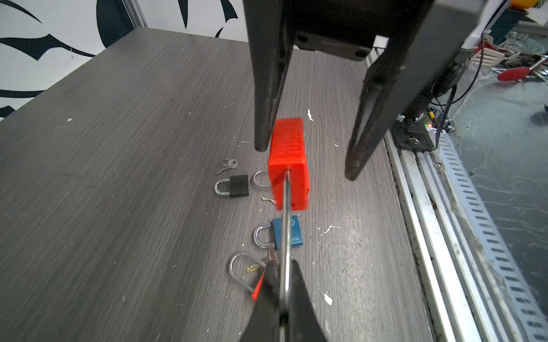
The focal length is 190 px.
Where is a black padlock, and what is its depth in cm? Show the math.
Location: (238, 185)
Edge pixels: (214, 188), (248, 185)
Span in pixels = √((248 - 214)² + (188 - 185)²) = 34 px
Physical span ≈ 5.4 cm
Distance = focal length · physical span / span in pixels = 190 · 5.4 / 34 = 30.2 cm
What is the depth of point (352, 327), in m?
0.212
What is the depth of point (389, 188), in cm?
31.9
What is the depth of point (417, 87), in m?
0.080
